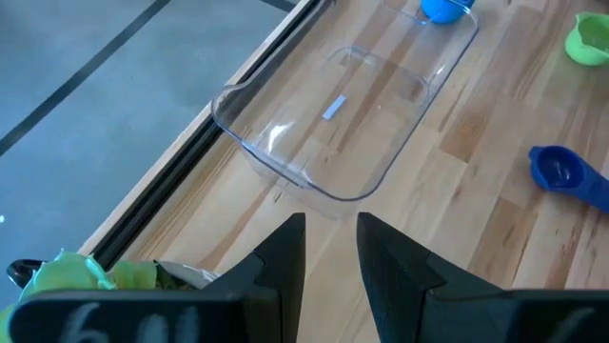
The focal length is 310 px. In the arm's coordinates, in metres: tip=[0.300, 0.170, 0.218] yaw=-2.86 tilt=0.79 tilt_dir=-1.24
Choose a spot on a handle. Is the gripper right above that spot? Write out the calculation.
Handle: pixel (22, 268)
Spot straight below the gripper: (329, 288)
Gap right in the image: about -0.309 m
Gap up in the image: about 0.018 m
Image right, in the arm's axes = (cos(yaw), sin(yaw)) = (cos(-2.86), sin(-2.86)) = (-0.961, -0.278)
Image up, in the arm's axes = (-sin(yaw), cos(yaw)) = (0.278, -0.961)
Move = gap right * image right + gap up * image up = -0.309 * (-0.961, -0.278) + 0.018 * (0.278, -0.961) = (0.302, 0.069) m
Goal = tip + move = (0.300, 0.170) + (0.302, 0.069) = (0.602, 0.239) m
Length of the move = sqrt(0.302^2 + 0.069^2) = 0.310 m
Lined up (within 0.02 m)? 0.310 >= 0.02, so no
